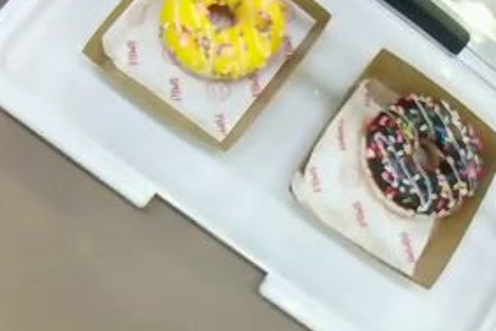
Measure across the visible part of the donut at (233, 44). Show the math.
Physical span: about 9.3 cm
Edge pixels: (160, 20), (285, 20)
Span in pixels = 285 - 160 = 125 px
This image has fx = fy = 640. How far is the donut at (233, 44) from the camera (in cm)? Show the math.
Depth = focal length * physical span / span in pixels = 640 * 9.3 / 125 = 47.6 cm
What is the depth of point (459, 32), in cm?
30.4
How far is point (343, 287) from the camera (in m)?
0.476
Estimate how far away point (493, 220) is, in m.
0.493
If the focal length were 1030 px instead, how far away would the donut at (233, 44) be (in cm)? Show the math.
Depth = focal length * physical span / span in pixels = 1030 * 9.3 / 125 = 76.6 cm
